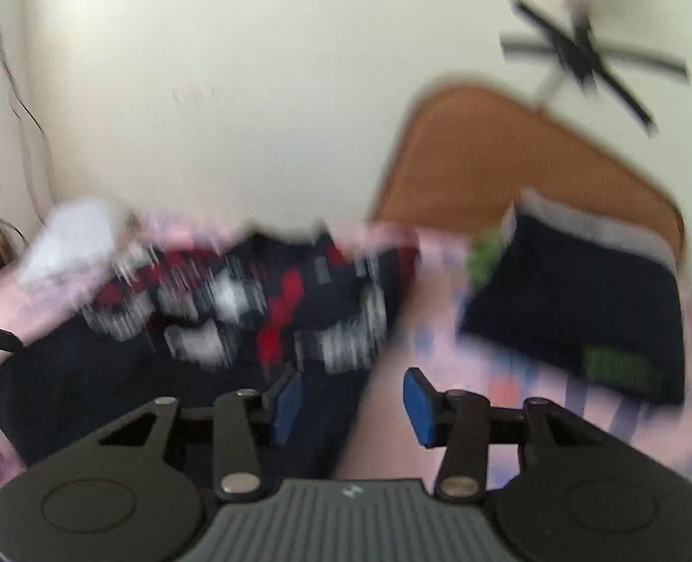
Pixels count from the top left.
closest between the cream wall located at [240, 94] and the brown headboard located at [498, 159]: The brown headboard.
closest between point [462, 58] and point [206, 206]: Point [462, 58].
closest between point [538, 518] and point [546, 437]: Point [538, 518].
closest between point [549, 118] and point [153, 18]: Point [549, 118].
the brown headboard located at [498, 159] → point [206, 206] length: 41.7 centimeters.
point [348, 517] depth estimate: 4.8 centimeters.
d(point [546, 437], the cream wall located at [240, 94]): 48.4 centimeters.
